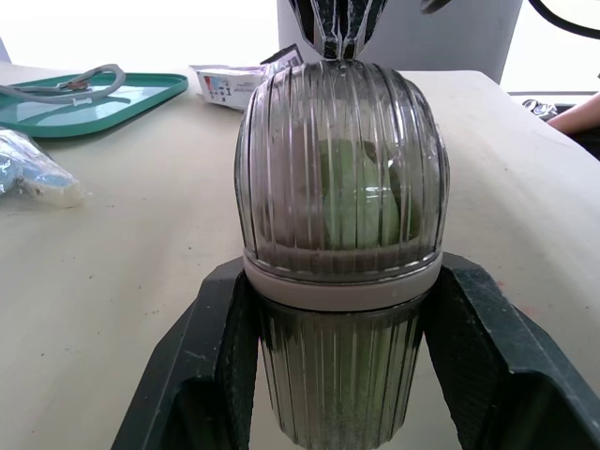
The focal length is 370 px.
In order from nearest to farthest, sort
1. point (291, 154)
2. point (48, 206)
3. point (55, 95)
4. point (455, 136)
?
point (291, 154)
point (48, 206)
point (455, 136)
point (55, 95)

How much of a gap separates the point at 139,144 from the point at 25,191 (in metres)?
0.108

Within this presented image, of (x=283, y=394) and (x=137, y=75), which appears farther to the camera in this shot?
(x=137, y=75)

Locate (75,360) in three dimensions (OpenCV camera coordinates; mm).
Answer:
(-94, 56, 151)

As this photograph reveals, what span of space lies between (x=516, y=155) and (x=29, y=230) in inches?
14.39

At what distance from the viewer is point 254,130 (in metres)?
0.070

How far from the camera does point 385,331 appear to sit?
0.072m

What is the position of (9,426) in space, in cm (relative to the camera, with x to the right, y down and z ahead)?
(-10.4, 7.1, 13.0)

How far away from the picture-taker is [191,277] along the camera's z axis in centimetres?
19.0

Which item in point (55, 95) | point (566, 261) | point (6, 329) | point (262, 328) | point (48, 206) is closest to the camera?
point (262, 328)

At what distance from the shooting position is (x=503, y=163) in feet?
0.953

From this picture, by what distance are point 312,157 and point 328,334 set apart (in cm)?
3.3

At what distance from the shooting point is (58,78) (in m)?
0.512

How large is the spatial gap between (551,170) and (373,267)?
0.926ft

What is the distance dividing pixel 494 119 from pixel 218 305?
396 millimetres

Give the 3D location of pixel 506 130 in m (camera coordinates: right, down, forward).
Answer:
(0.195, -0.091, 0.349)

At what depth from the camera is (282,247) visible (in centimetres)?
6.7

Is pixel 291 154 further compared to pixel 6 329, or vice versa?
pixel 6 329

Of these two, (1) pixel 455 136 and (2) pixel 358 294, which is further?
(1) pixel 455 136

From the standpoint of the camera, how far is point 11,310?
0.577ft

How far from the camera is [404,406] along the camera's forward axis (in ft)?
0.302

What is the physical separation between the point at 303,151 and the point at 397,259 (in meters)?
0.026

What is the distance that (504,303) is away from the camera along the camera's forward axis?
6.4 centimetres
